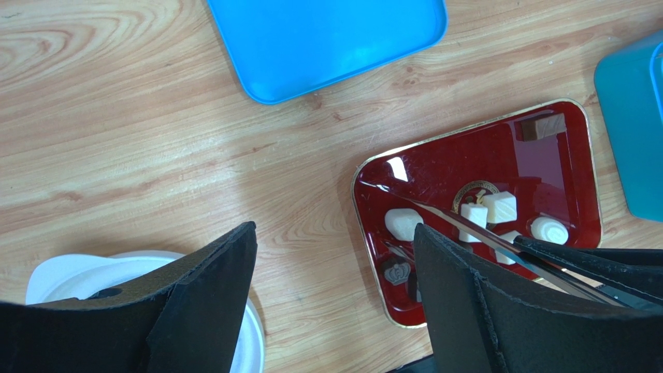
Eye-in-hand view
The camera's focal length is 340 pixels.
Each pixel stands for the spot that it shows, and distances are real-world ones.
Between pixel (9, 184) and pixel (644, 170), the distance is 0.56m.
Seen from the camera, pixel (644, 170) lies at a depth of 0.33m.
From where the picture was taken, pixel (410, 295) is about 0.32m away.
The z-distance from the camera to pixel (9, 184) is 0.26m.
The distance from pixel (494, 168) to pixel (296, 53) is 0.21m.
